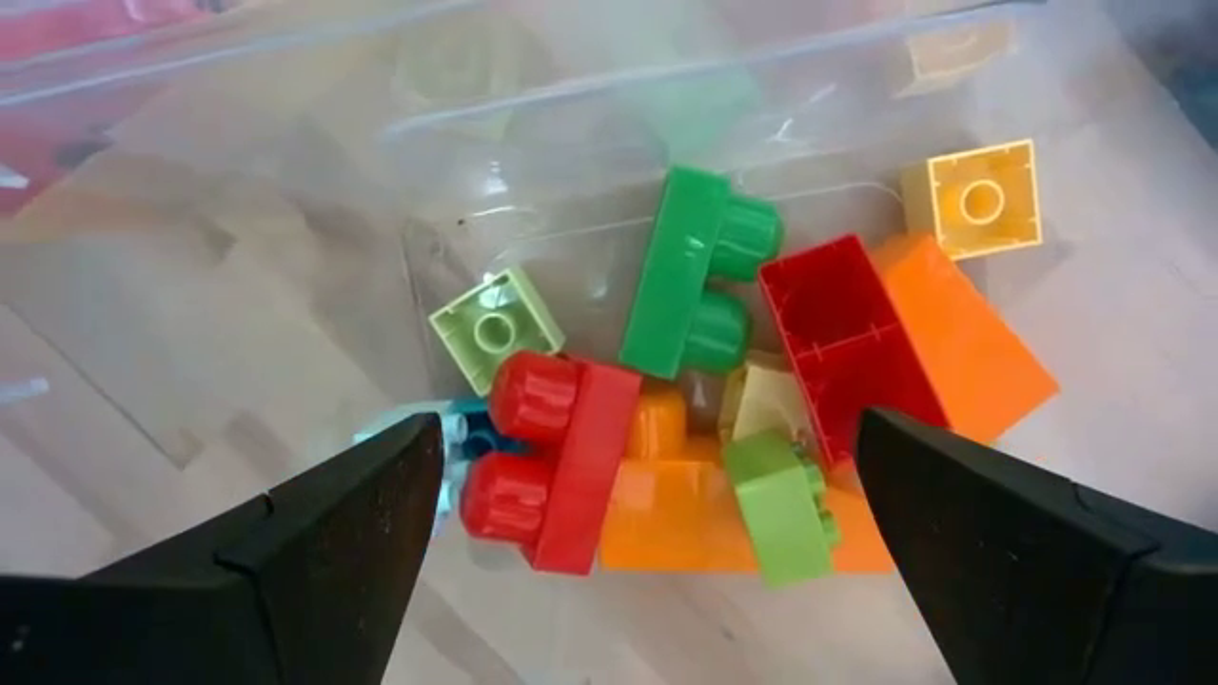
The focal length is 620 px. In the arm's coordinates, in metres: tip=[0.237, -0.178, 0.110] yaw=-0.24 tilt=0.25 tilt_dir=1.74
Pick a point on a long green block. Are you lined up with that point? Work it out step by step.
Long green block: at (716, 234)
Where the gripper would land: (666, 365)
Gap right in the image: about 0.015 m
Gap up in the image: about 0.041 m
Image right, in the arm's axes = (cos(yaw), sin(yaw)) = (cos(-0.24), sin(-0.24)) = (0.971, -0.238)
Image up, in the arm's axes = (-sin(yaw), cos(yaw)) = (0.238, 0.971)
Move = gap right * image right + gap up * image up = 0.015 * (0.971, -0.238) + 0.041 * (0.238, 0.971) = (0.024, 0.036) m
New position = tip + move = (0.237, -0.178) + (0.024, 0.036) = (0.261, -0.142) m
Distance to move = sqrt(0.024^2 + 0.036^2) = 0.043 m
Lined up (within 0.02 m)? 0.043 >= 0.02, so no
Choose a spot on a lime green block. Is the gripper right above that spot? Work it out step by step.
Lime green block: at (491, 324)
Where the gripper would land: (666, 365)
Gap right in the image: about -0.058 m
Gap up in the image: about 0.011 m
Image right, in the arm's axes = (cos(yaw), sin(yaw)) = (cos(-0.24), sin(-0.24)) = (0.971, -0.238)
Image up, in the arm's axes = (-sin(yaw), cos(yaw)) = (0.238, 0.971)
Move = gap right * image right + gap up * image up = -0.058 * (0.971, -0.238) + 0.011 * (0.238, 0.971) = (-0.054, 0.024) m
New position = tip + move = (0.237, -0.178) + (-0.054, 0.024) = (0.183, -0.154) m
Distance to move = sqrt((-0.054)^2 + 0.024^2) = 0.059 m
Lined up (within 0.02 m)? 0.059 >= 0.02, so no
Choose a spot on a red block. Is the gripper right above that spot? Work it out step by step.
Red block: at (535, 497)
Where the gripper would land: (666, 365)
Gap right in the image: about -0.039 m
Gap up in the image: about -0.038 m
Image right, in the arm's axes = (cos(yaw), sin(yaw)) = (cos(-0.24), sin(-0.24)) = (0.971, -0.238)
Image up, in the arm's axes = (-sin(yaw), cos(yaw)) = (0.238, 0.971)
Move = gap right * image right + gap up * image up = -0.039 * (0.971, -0.238) + (-0.038) * (0.238, 0.971) = (-0.047, -0.028) m
New position = tip + move = (0.237, -0.178) + (-0.047, -0.028) = (0.190, -0.206) m
Distance to move = sqrt((-0.047)^2 + (-0.028)^2) = 0.055 m
Lined up (within 0.02 m)? 0.055 >= 0.02, so no
